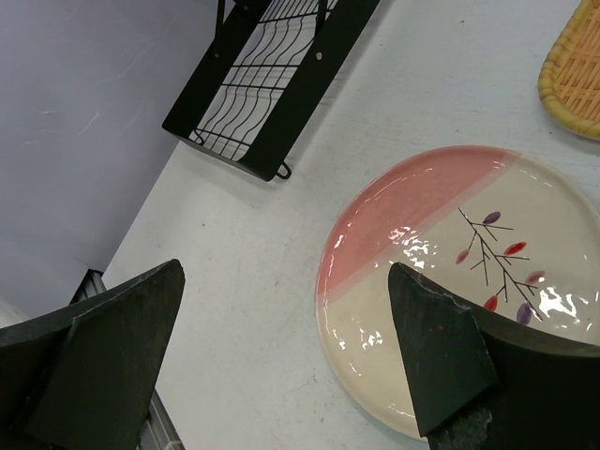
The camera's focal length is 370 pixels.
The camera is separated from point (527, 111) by 28.9 centimetres.
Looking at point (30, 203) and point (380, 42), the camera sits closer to point (380, 42).
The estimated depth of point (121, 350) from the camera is 9.9 centimetres.
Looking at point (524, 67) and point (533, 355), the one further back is point (524, 67).
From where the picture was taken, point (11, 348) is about 6.3 centimetres away.
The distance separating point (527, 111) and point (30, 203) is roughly 77.7 centimetres.
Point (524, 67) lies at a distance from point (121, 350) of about 35.6 centimetres.
